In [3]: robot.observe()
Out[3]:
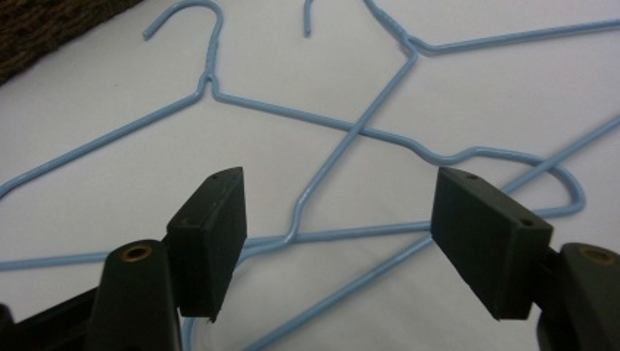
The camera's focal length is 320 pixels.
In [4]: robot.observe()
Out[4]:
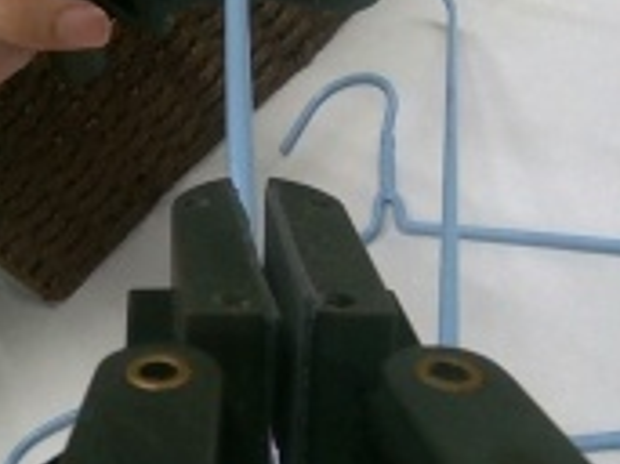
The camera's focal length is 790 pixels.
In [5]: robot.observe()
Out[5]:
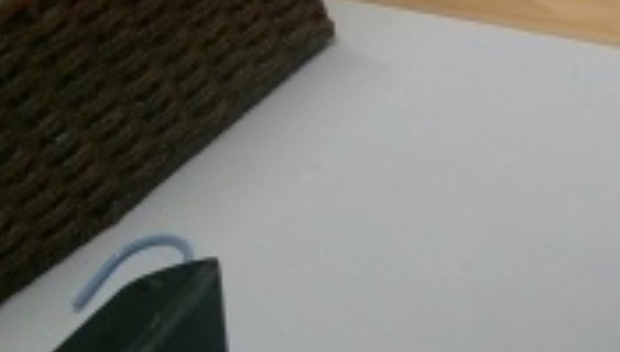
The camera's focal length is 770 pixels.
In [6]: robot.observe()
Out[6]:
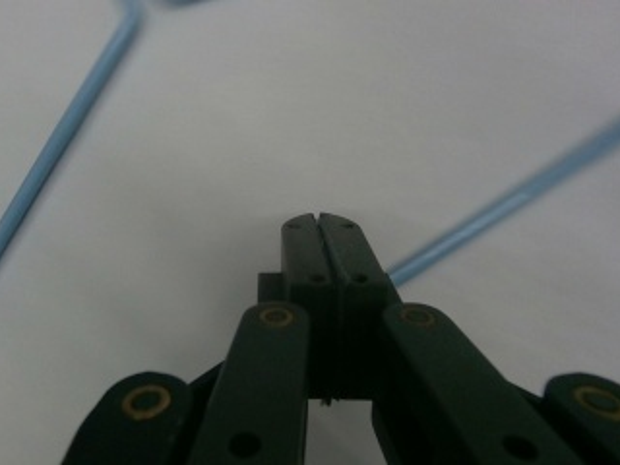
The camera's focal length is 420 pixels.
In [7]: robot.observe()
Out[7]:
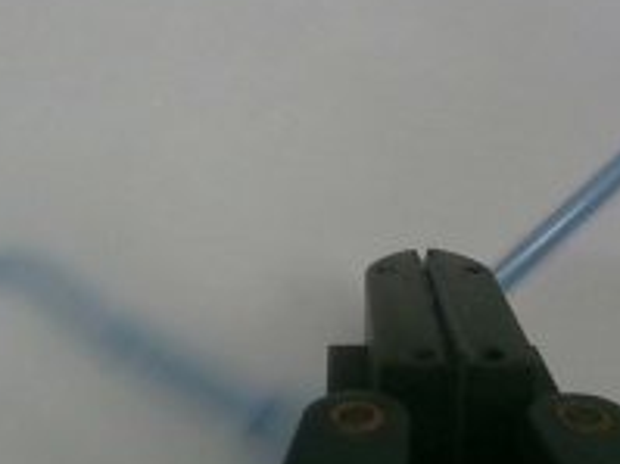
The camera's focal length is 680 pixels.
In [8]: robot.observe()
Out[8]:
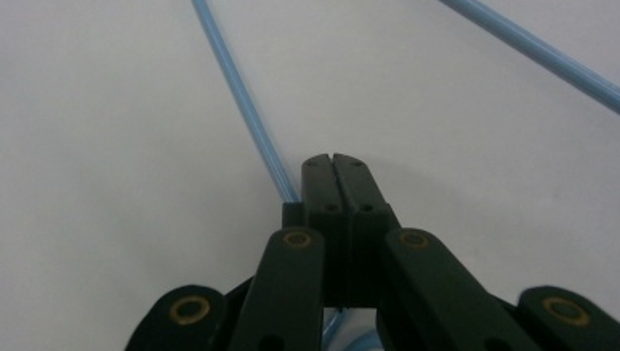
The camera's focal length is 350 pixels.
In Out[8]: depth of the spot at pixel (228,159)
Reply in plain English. Around 11.8 centimetres.
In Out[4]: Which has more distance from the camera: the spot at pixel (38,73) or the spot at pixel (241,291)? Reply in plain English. The spot at pixel (38,73), it's more distant.
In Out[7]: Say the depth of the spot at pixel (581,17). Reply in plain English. Around 14.1 centimetres.
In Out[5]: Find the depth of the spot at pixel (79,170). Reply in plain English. The depth is 41.7 centimetres.
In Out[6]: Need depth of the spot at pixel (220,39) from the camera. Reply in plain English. Depth: 14.2 centimetres.
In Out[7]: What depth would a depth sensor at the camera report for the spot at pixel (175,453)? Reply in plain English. Around 13.5 centimetres.
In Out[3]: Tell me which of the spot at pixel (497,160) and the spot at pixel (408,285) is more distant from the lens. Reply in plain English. The spot at pixel (497,160) is further.
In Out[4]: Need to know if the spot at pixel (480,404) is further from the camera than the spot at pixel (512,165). No.
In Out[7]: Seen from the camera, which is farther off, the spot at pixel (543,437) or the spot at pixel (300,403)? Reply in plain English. the spot at pixel (300,403)
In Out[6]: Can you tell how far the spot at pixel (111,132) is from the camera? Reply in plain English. 14.3 centimetres or so.
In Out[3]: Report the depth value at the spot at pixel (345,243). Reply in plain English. Close to 16.2 centimetres.
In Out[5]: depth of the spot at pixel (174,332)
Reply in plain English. Its depth is about 8.3 centimetres.
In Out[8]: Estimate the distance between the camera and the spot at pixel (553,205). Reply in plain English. The spot at pixel (553,205) sits about 10.4 centimetres away.
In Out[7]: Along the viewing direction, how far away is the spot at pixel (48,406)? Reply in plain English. Its depth is about 14.4 centimetres.
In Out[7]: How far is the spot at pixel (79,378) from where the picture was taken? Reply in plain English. I'd estimate 14.4 centimetres.
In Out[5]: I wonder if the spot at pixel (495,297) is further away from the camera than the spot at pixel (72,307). No.
